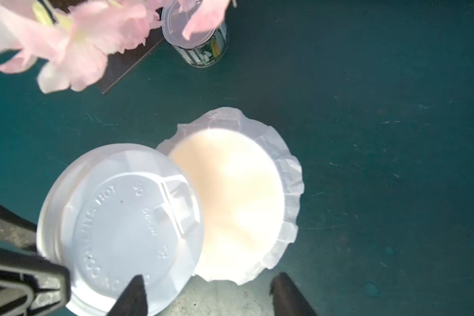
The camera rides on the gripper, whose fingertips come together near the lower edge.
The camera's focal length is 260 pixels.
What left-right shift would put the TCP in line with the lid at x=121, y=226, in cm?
Left: 4 centimeters.

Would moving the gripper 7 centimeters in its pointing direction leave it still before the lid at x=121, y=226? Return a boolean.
False

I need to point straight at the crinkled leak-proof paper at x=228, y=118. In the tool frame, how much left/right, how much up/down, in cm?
Right: 2 centimeters / up: 3 centimeters.

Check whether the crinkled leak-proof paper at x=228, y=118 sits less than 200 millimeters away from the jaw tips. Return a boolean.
True

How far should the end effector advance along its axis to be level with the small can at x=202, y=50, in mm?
276 millimeters.

